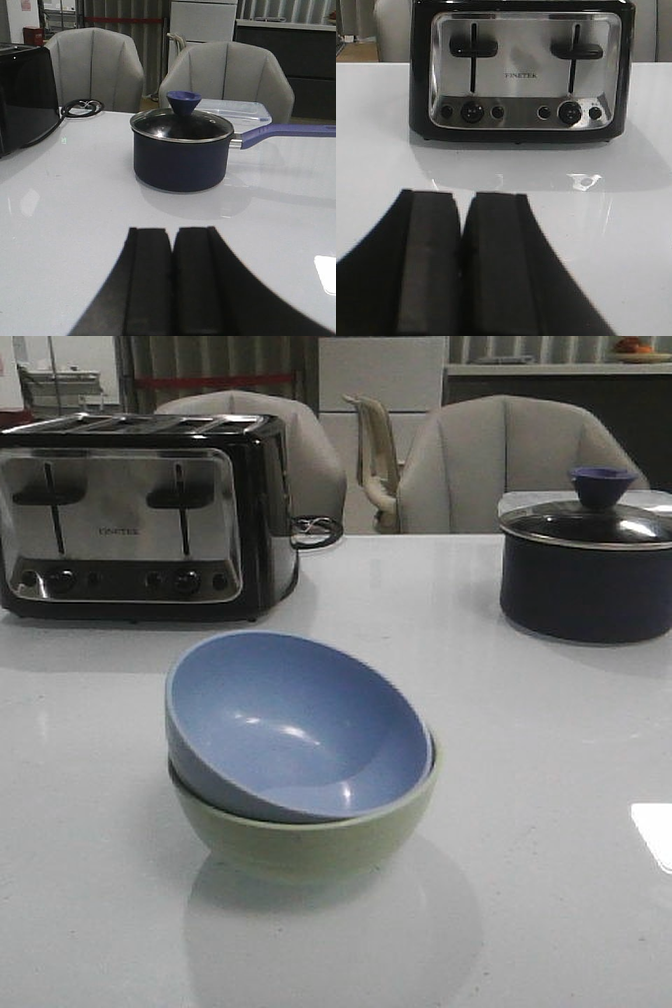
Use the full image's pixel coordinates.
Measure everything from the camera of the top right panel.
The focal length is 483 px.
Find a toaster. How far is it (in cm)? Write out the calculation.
Location: (521, 57)
Endpoints: (409, 56), (630, 62)
Size in the image = √((630 − 409)² + (62 − 56)²) = 221 px
Actual size ≈ 25.1 cm
Depth = focal length × actual size / size in the image = 483 × 25.1 / 221 = 54.9 cm
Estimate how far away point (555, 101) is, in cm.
56.6
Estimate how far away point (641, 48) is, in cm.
134.4
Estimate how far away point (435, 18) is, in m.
0.533
